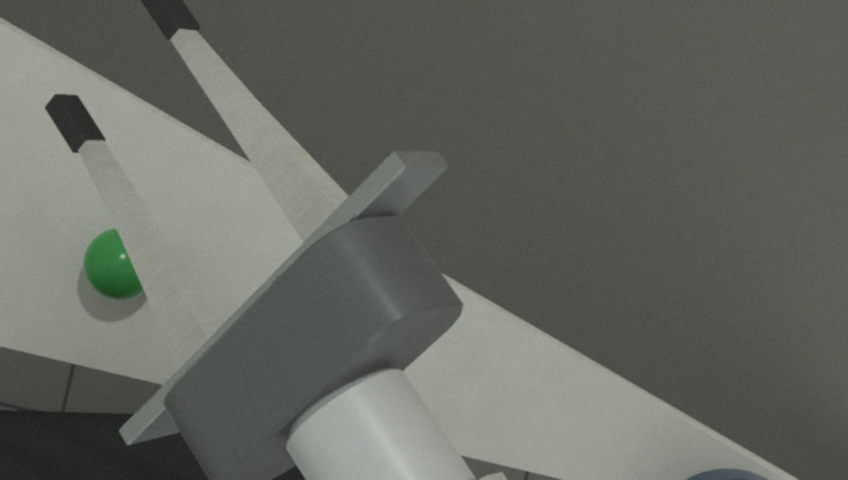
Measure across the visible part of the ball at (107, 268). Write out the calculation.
Actual span: about 3.6 cm
Edges: (94, 238), (121, 299)
Span in pixels = sqrt((121 - 94)^2 + (299 - 238)^2) = 67 px
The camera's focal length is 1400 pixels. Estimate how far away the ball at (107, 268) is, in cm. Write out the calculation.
Distance from the camera = focal length * actual span / span in pixels = 1400 * 3.6 / 67 = 75.2 cm
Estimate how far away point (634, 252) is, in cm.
149.6
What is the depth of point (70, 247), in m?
0.778
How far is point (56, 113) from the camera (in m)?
0.451
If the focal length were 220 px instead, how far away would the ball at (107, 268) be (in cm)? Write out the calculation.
Distance from the camera = focal length * actual span / span in pixels = 220 * 3.6 / 67 = 11.8 cm
